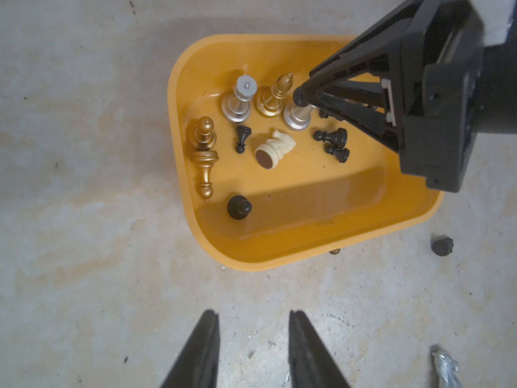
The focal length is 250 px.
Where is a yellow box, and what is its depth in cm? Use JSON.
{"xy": [324, 203], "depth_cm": 26.3}
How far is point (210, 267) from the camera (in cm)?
22.5
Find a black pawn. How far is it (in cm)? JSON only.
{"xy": [242, 130], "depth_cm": 23.5}
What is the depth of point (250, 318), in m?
0.228
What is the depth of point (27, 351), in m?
0.180
